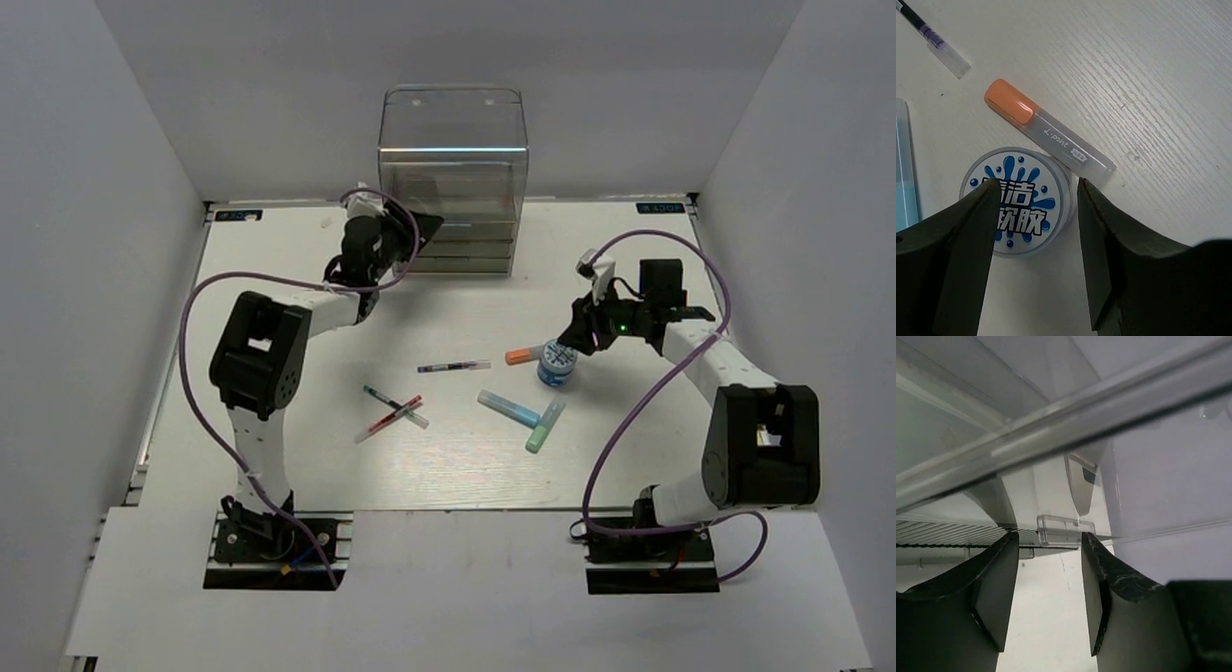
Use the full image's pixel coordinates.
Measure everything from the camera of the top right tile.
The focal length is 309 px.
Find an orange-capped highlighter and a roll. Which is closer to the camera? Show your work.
Orange-capped highlighter: at (1048, 135), depth ≈ 23.5 cm
Roll: at (1020, 175), depth ≈ 17.6 cm
Compare the depths: 17.6 < 23.5
Answer: roll
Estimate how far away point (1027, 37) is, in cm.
25.4
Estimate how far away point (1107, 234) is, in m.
0.083
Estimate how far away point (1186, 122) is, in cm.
22.7
